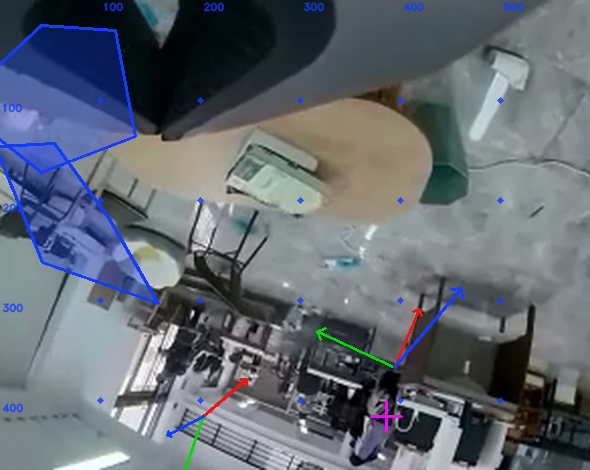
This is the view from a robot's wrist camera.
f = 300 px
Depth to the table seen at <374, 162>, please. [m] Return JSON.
{"result_m": 0.81}
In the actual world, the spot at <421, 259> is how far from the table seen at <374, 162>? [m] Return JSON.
{"result_m": 1.54}
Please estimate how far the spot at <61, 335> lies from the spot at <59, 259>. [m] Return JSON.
{"result_m": 1.16}
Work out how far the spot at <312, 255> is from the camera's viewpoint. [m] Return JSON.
{"result_m": 2.58}
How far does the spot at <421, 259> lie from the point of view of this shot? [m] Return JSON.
{"result_m": 2.17}
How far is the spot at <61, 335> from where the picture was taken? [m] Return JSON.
{"result_m": 3.27}
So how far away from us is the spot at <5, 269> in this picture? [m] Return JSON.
{"result_m": 2.49}
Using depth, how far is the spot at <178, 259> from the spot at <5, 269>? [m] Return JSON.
{"result_m": 2.21}
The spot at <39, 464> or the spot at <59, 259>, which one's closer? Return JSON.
{"result": "spot at <39, 464>"}
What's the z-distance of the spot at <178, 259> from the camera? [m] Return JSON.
{"result_m": 3.28}
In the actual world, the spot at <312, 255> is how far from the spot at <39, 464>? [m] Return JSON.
{"result_m": 3.53}
